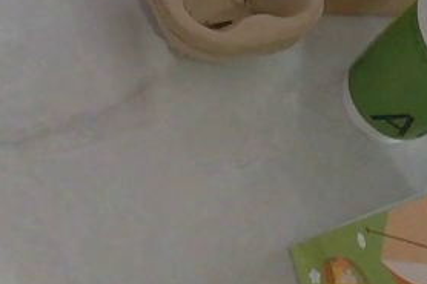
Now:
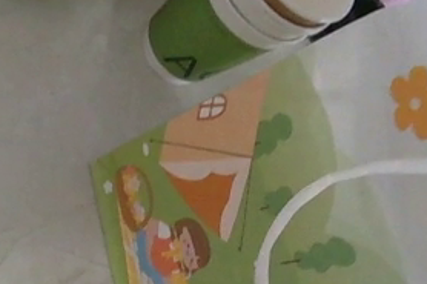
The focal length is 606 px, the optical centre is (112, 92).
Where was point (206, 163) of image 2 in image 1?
out of view
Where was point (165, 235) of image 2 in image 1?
out of view
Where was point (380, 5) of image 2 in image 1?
out of view
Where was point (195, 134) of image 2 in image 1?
out of view
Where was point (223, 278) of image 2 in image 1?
out of view
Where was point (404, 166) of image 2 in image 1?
out of view
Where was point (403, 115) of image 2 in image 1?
out of view
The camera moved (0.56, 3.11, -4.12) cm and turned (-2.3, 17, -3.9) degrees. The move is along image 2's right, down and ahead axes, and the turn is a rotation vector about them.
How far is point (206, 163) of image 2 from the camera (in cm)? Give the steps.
In image 1: out of view, so can't triangulate
Estimated depth ≈ 31.2 cm
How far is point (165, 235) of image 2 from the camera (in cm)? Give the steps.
In image 1: out of view, so can't triangulate
Estimated depth ≈ 34.3 cm
